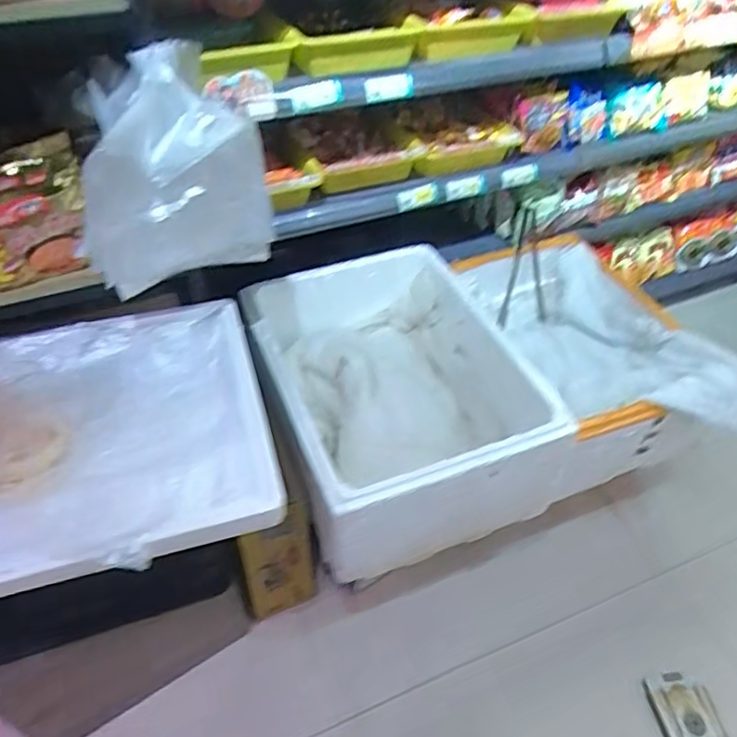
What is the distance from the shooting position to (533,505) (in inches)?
45.11

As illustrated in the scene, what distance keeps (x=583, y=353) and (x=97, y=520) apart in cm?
109.2

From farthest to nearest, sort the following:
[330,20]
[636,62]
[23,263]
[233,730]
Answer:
[636,62] → [233,730] → [330,20] → [23,263]

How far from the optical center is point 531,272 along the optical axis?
1.491 m

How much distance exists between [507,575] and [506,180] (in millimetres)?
847

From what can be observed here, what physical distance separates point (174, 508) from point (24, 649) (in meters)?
0.386

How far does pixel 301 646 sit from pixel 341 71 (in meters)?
1.078

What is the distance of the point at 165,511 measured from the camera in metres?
0.826

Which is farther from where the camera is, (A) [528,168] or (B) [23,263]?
(A) [528,168]

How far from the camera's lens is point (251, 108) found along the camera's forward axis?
1.006 meters

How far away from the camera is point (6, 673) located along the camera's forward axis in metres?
0.959

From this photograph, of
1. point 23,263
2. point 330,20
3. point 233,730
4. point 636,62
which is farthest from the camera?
point 636,62

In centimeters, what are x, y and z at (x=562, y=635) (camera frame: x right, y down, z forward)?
(39.2, 54.0, 125.6)

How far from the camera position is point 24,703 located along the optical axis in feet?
3.244

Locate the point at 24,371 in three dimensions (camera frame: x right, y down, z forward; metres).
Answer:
(-0.466, 0.004, 0.841)

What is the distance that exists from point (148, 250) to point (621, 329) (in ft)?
3.259

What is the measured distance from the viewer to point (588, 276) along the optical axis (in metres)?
1.367

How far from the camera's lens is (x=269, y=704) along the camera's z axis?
1.182 metres

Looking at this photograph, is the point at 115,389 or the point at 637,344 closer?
the point at 115,389

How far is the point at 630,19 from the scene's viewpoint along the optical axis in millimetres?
1185

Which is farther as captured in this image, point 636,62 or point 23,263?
point 636,62

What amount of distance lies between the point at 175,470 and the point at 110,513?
9.8cm

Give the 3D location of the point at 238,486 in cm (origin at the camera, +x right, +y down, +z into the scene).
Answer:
(-17.9, 16.3, 85.2)
